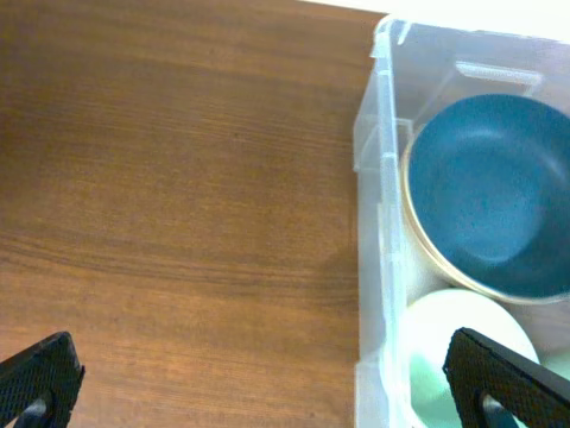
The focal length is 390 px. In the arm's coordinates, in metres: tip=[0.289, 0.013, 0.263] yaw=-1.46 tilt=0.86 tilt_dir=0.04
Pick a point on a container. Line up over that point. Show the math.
Container: at (441, 64)
Going straight down, the gripper lands at: (239, 372)
Error right in the image ≈ 0.190 m
Error up in the image ≈ 0.285 m
Image right, in the arm's axes = (cos(yaw), sin(yaw)) = (cos(-1.46), sin(-1.46)) = (0.111, -0.994)
Image up, in the arm's axes = (-sin(yaw), cos(yaw)) = (0.994, 0.111)
Move = error right × image right + error up × image up = 0.190 × (0.111, -0.994) + 0.285 × (0.994, 0.111) = (0.304, -0.157) m
New position = tip + move = (0.289, 0.013) + (0.304, -0.157) = (0.593, -0.144) m
Distance to move = √(0.304² + (-0.157)²) = 0.342 m
Already lined up (within 0.02 m)? 0.342 ≥ 0.02, so no
